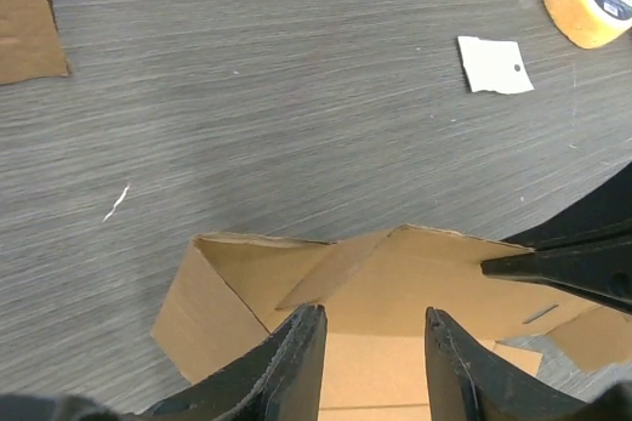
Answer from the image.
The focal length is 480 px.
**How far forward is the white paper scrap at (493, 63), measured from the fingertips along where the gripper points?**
0.318 m

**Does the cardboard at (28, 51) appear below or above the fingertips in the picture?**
Above

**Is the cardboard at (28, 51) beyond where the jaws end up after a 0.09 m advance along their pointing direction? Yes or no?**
Yes

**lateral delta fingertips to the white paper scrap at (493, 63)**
Right by 0.102 m

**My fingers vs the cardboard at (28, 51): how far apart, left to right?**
Left by 0.171 m

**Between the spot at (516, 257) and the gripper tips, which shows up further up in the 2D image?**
The spot at (516, 257)

